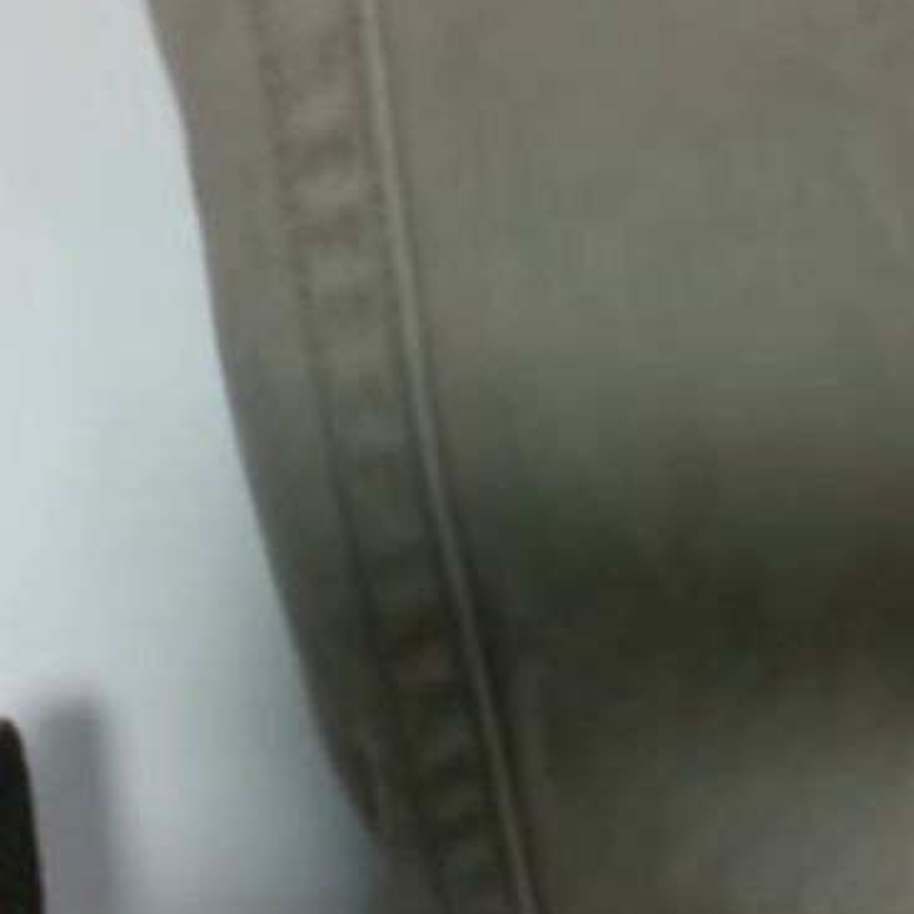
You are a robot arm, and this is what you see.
<question>how far up or down should you move the gripper, in its own frame, to line up on the stitched hem at x=347, y=454, in centimetres? No need to be exact.</question>
<answer>Up 3 cm</answer>
